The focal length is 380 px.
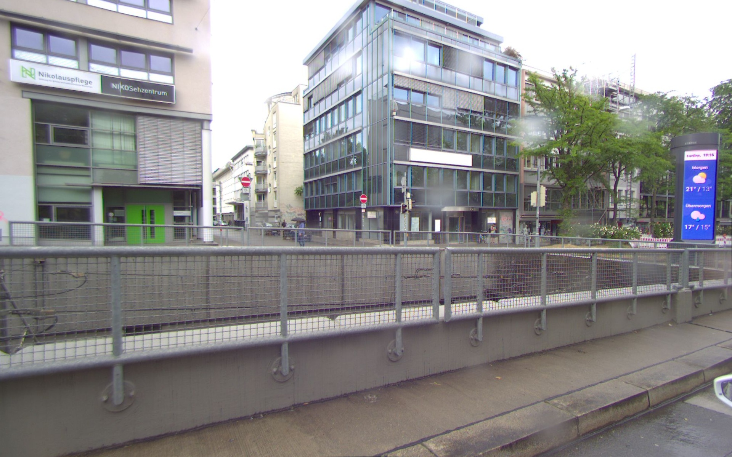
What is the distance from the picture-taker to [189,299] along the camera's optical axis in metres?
9.70

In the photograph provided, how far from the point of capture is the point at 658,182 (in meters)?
41.0

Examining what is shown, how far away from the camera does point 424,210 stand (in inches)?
1244

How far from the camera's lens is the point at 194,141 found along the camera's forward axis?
810 inches

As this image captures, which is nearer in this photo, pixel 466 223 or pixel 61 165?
pixel 61 165

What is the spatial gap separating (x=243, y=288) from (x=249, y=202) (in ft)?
212

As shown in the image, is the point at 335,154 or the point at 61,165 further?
the point at 335,154

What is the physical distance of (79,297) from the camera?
8.52 m

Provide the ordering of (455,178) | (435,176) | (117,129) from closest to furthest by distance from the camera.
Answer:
1. (117,129)
2. (435,176)
3. (455,178)

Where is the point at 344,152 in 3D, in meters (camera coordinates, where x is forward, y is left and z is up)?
(33.28, 2.11, 6.70)

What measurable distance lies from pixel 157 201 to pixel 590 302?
2218cm

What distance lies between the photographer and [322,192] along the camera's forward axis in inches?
1485

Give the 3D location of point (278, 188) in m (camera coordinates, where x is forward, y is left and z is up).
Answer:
(52.89, 12.75, 5.80)

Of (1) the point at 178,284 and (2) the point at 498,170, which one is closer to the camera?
(1) the point at 178,284

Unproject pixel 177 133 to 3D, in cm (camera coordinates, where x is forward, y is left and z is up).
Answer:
(2020, 1030, 504)

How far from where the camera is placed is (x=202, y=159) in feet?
67.7

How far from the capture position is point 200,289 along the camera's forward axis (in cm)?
983

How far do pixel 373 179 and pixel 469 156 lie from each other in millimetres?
8707

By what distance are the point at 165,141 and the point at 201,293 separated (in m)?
13.5

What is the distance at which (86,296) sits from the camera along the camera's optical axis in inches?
337

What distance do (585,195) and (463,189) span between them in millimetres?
16678

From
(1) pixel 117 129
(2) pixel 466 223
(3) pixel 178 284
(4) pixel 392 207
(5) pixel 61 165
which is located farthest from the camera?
(2) pixel 466 223

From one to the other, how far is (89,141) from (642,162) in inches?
1523
